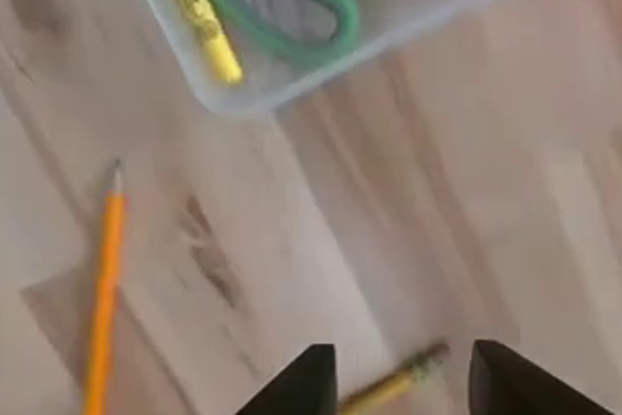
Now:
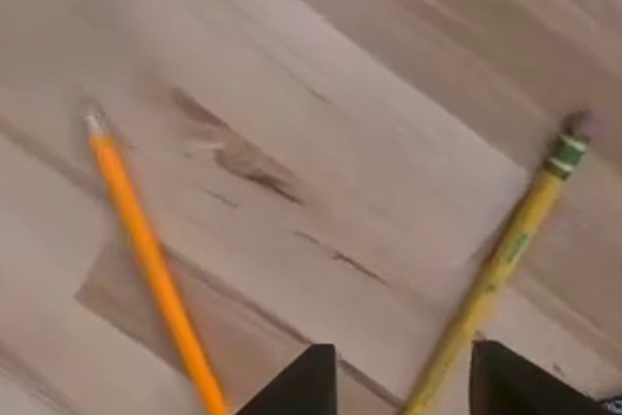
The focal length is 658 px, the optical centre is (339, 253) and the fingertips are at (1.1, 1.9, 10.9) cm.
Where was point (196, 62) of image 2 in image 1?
[213, 182]
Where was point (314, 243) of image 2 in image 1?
[230, 341]
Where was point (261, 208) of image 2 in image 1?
[206, 300]
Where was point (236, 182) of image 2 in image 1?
[199, 275]
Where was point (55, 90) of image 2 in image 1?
[99, 145]
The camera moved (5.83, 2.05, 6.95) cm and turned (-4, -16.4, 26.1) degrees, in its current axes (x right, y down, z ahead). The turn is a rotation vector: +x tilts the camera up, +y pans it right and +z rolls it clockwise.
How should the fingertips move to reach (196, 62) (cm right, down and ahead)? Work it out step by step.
Same point in image 1: (213, 182)
Lens distortion: small
With the camera's turn undone = (213, 182) rotated by (4, 16.4, -26.1) degrees = (368, 158)
Disparity in x = 368 - 196 = 172 px
Pixels from centre = 368 - 339 = 29 px
Depth = (focal length * move right - pixels from centre * move ahead) / disparity = (658 * 5.83 - 29 * 6.95) / 172 = (3836.14 - 201.55) / 172 = 3634.59 / 172 = 21.1 cm
Right of the camera = (x - centre x) * depth / focal length = (196 - 339) * 21.1 / 658 = -4.6 cm
Down from the camera = (y - centre y) * depth / focal length = (62 - 253) * 21.1 / 658 = -6.1 cm
Offset = (right, down, depth) - fingertips = (-4.6, -6.1, 21.1) - (1.1, 1.9, 10.9) = (-5.7, -8.0, 10.2) cm
Between the fingers? no
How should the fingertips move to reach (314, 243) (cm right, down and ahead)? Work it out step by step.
Same point in image 1: (230, 341)
Lens distortion: small
With the camera's turn undone = (230, 341) rotated by (4, 16.4, -26.1) degrees = (453, 292)
Disparity in x = 453 - 314 = 139 px
Pixels from centre = 453 - 339 = 114 px
Depth = (focal length * move right - pixels from centre * move ahead) / disparity = (658 * 5.83 - 114 * 6.95) / 139 = (3836.14 - 792.3) / 139 = 3043.84 / 139 = 21.9 cm
Right of the camera = (x - centre x) * depth / focal length = (314 - 339) * 21.9 / 658 = -0.8 cm
Down from the camera = (y - centre y) * depth / focal length = (243 - 253) * 21.9 / 658 = -0.3 cm
Offset = (right, down, depth) - fingertips = (-0.8, -0.3, 21.9) - (1.1, 1.9, 10.9) = (-1.9, -2.2, 11.0) cm
Between the fingers? no
